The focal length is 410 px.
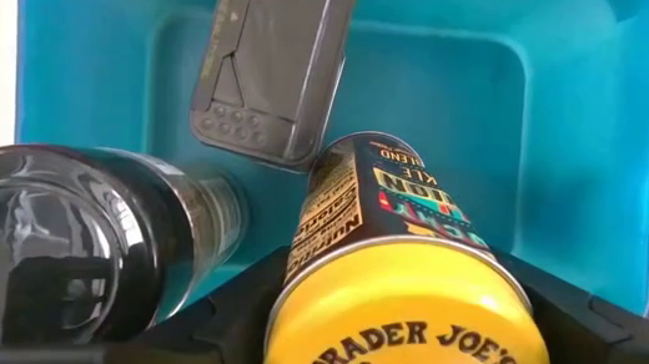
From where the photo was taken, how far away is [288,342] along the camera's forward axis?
0.06 meters

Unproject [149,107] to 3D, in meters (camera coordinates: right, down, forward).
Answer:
(-0.073, -0.031, 0.174)

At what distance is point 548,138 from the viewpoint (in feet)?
0.56

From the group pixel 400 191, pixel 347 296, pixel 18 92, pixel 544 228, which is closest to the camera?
pixel 347 296

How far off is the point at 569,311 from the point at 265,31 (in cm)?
8.4

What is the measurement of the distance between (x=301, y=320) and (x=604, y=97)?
14.0cm

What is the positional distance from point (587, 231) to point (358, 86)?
0.11 meters

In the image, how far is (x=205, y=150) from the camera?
0.18m

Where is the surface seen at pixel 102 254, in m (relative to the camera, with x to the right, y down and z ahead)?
(-0.038, 0.013, 0.071)

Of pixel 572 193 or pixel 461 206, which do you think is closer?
pixel 572 193

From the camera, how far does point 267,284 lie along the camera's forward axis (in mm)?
80

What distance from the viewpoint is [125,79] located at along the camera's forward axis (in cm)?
15.7

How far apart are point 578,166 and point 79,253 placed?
0.534 ft

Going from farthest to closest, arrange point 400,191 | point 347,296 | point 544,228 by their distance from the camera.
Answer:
point 544,228 → point 400,191 → point 347,296

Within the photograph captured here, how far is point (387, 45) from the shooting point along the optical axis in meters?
0.18

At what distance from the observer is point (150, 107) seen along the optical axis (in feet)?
0.57

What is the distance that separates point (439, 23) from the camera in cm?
17.4

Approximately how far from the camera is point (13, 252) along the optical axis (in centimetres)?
7.0

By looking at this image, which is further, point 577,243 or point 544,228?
point 544,228

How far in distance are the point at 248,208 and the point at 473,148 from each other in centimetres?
10.4

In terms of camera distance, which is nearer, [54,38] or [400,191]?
[400,191]

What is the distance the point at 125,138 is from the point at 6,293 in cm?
9.6

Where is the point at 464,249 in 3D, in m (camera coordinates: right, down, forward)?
(0.024, 0.011, 0.066)
